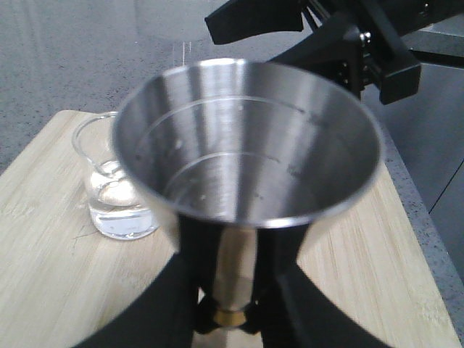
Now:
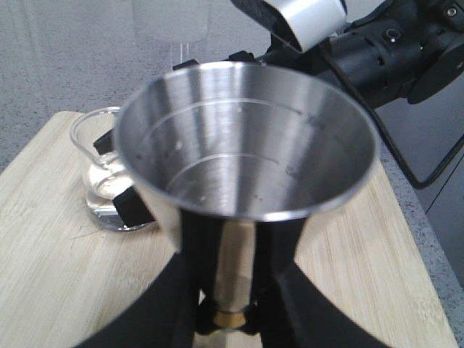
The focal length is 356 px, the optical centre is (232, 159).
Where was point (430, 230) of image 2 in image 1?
[434, 230]
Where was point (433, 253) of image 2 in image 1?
[436, 253]
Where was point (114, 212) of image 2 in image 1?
moved
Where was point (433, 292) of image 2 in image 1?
[437, 294]
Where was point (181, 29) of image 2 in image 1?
[184, 28]
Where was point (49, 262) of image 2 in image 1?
[51, 261]
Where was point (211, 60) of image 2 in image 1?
[212, 57]
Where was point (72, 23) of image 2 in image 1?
[74, 22]
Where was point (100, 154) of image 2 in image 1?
moved
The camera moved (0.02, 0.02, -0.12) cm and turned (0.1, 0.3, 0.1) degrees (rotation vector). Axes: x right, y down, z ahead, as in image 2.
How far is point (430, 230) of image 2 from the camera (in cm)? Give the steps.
In image 1: (434, 230)
Lens distortion: small
Corrected for the turn = (434, 230) rotated by (-0.1, -0.3, -0.1) degrees = (432, 230)
Disparity in x = 432 - 430 = 2 px, too small to triangulate
Depth by eye ≈ 28.2 cm
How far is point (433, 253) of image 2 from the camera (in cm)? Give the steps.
In image 1: (436, 253)
Lens distortion: small
Corrected for the turn = (436, 253) rotated by (-0.1, -0.3, -0.1) degrees = (434, 253)
Disparity in x = 434 - 433 = 1 px, too small to triangulate
Depth by eye ≈ 26.3 cm
